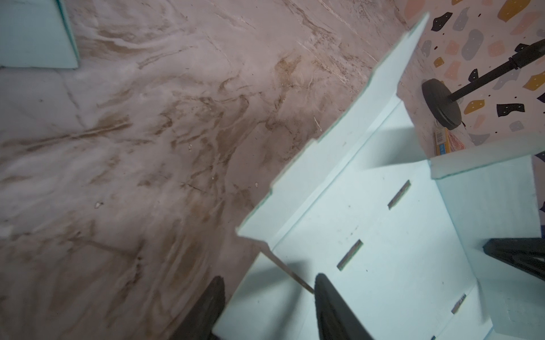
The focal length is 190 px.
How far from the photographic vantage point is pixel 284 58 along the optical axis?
0.232 metres

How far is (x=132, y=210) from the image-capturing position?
11.9cm

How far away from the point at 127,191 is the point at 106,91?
6.9cm

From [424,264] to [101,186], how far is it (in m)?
0.220

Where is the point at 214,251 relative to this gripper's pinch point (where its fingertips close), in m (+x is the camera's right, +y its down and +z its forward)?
(-0.037, -0.004, 0.039)

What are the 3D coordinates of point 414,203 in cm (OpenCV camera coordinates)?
(9.3, 1.5, 12.3)

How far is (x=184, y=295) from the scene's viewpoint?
11.8 centimetres

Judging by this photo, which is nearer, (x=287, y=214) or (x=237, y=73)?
(x=287, y=214)

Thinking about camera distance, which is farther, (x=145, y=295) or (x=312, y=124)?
(x=312, y=124)

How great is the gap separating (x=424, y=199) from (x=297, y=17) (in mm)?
279

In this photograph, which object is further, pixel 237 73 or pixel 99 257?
pixel 237 73

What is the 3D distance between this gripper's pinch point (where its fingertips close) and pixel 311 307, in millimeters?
27

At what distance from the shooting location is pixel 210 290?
0.271ft

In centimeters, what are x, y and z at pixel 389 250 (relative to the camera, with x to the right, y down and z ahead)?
(7.6, 4.2, 12.0)

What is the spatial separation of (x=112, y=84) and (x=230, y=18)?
144mm

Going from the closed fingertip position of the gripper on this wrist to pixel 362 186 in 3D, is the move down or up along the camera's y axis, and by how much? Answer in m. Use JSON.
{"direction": "up", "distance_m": 0.047}

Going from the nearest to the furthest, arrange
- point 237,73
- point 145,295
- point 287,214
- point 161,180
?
point 287,214 → point 145,295 → point 161,180 → point 237,73

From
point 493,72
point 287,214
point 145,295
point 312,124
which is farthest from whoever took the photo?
point 493,72

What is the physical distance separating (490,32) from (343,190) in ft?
2.251

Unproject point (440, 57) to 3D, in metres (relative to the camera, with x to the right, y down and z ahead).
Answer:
(0.473, -0.313, 0.529)

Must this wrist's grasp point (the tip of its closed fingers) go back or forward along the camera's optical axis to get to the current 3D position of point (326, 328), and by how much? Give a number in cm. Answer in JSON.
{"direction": "back", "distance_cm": 1.7}

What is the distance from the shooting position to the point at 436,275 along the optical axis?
14.4 centimetres

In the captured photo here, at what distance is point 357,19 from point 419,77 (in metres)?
0.192

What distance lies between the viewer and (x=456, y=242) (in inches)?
5.83

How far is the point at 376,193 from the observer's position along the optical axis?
109 mm

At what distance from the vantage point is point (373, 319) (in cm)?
12.4

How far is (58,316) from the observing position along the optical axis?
0.093m
